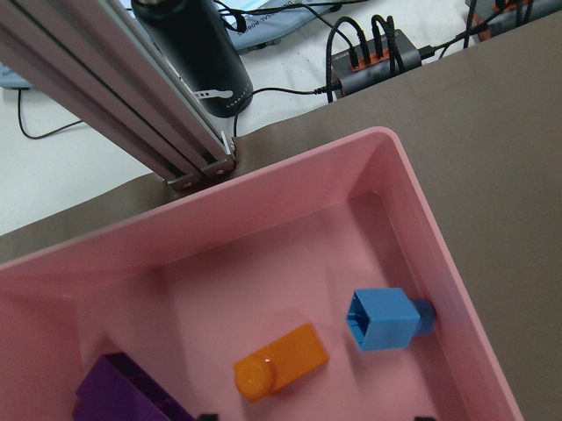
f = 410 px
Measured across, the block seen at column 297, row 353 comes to 3 centimeters.
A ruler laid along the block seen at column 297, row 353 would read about 7 centimeters.
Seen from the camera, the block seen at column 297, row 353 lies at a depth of 30 centimeters.
